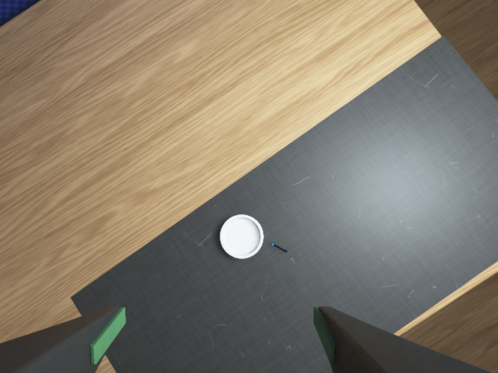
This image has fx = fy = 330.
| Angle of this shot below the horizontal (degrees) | 84 |
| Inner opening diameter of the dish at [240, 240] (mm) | 50 |
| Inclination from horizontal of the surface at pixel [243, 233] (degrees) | 0 |
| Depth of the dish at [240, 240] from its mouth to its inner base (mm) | 9 |
